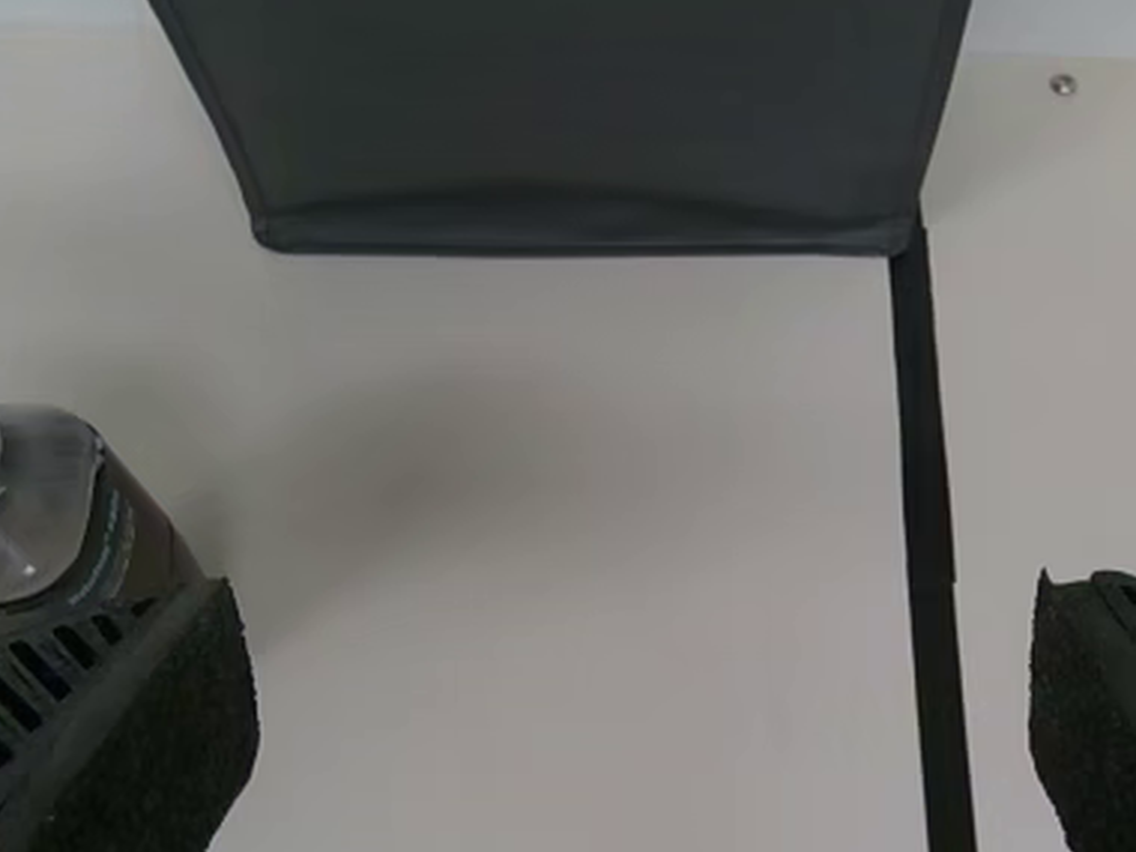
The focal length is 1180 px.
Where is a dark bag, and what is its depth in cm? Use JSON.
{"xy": [461, 34], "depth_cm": 41.5}
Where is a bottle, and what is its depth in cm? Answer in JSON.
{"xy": [1, 521], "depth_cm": 32.3}
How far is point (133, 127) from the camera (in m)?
0.553
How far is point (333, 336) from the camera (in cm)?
50.8
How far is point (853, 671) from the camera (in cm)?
45.3
